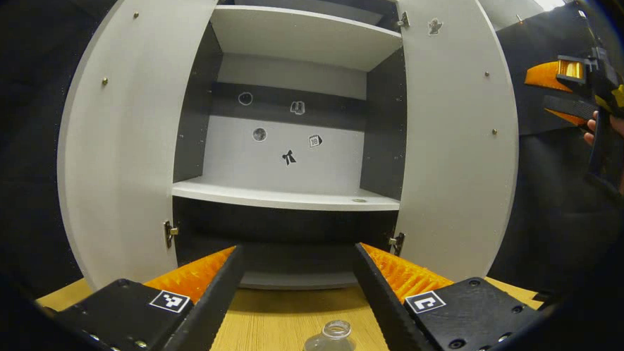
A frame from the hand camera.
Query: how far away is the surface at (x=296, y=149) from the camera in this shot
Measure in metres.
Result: Depth: 0.632 metres.
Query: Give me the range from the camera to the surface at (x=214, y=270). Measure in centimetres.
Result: 11.3 centimetres, roughly.
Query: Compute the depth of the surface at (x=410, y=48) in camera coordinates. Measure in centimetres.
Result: It's 39.1 centimetres away.
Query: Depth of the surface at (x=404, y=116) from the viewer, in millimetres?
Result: Around 442 millimetres.
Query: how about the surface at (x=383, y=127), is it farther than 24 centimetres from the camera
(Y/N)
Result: Y
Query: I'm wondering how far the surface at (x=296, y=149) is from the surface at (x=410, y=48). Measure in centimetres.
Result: About 42.0 centimetres, straight-line.
